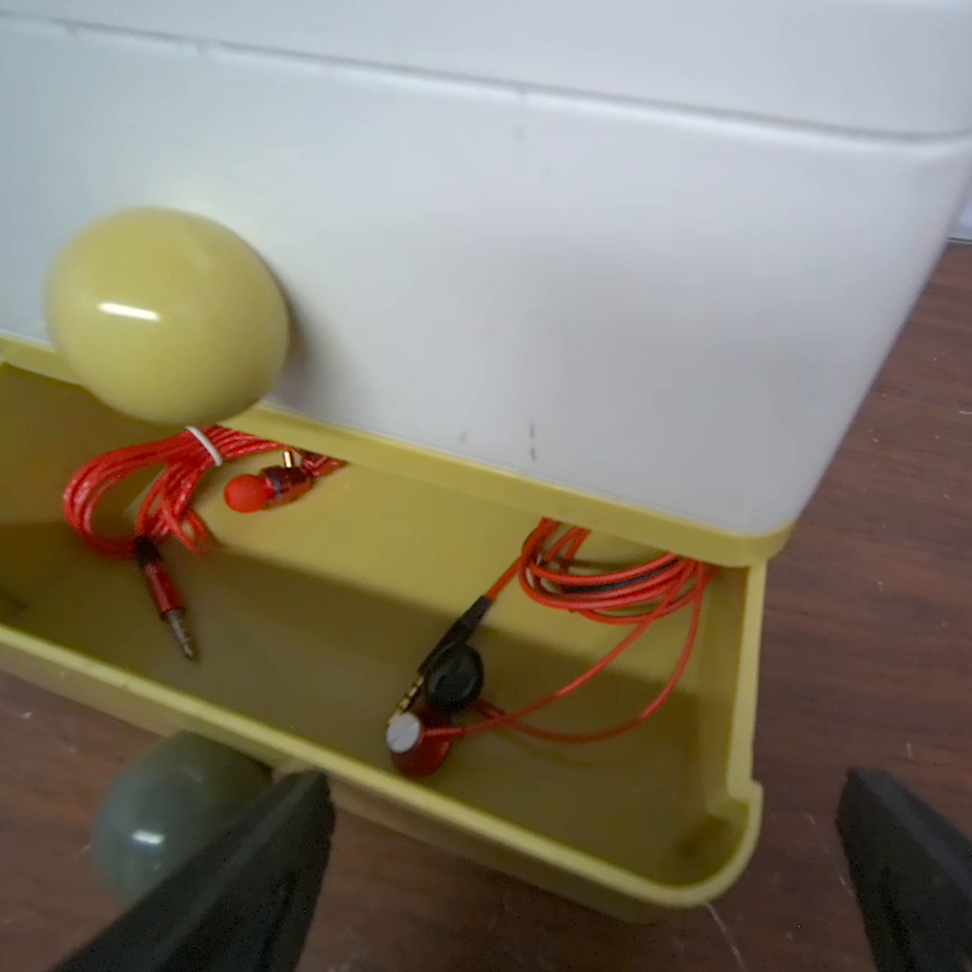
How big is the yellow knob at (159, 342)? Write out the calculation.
Real size ≈ 3.0 cm
Edges: (141, 418), (192, 214)
Size in pixels = √((192 − 141)² + (418 − 214)²) = 210 px
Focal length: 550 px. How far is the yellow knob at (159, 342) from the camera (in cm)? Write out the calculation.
Depth = focal length × real size / size in pixels = 550 × 3.0 / 210 = 7.9 cm
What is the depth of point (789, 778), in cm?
14.7
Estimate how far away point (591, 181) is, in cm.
6.9
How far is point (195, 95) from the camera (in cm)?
7.5
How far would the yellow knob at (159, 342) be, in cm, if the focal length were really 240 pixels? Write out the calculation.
Depth = focal length × real size / size in pixels = 240 × 3.0 / 210 = 3.4 cm
